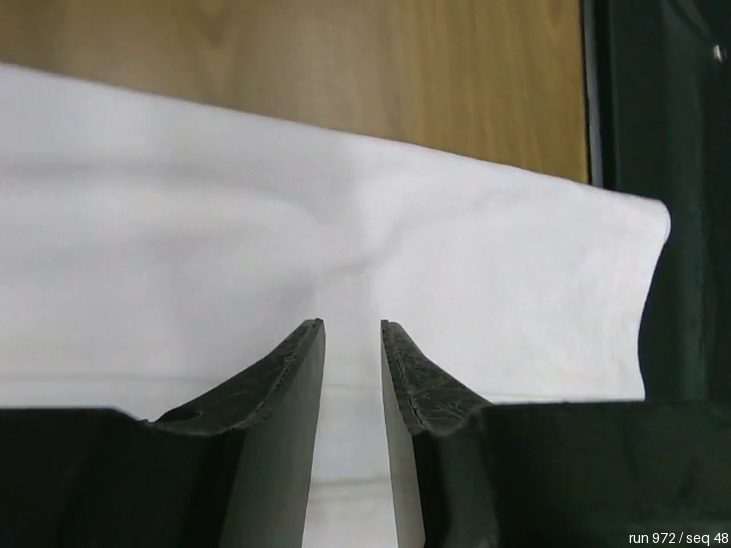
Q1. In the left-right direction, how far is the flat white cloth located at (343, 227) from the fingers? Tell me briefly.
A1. It comes to 0.6 cm to the left.

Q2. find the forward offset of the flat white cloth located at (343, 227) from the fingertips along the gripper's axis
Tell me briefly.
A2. 6.6 cm along the approach axis.

